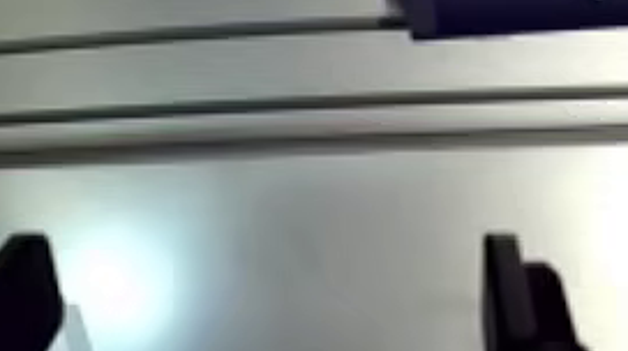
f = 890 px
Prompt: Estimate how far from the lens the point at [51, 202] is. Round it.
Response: about 59 centimeters

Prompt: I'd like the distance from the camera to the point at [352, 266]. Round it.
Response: about 60 centimeters

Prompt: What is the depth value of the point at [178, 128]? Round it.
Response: about 57 centimeters

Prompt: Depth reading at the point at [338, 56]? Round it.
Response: about 54 centimeters

